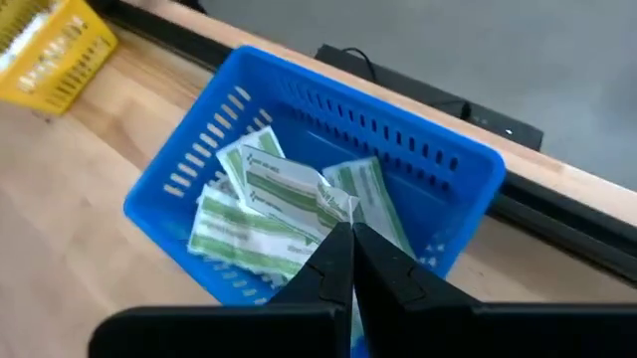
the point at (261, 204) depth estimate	17.7 centimeters
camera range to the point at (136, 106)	27.5 centimeters
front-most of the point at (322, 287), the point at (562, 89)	the point at (322, 287)
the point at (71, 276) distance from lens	23.7 centimeters
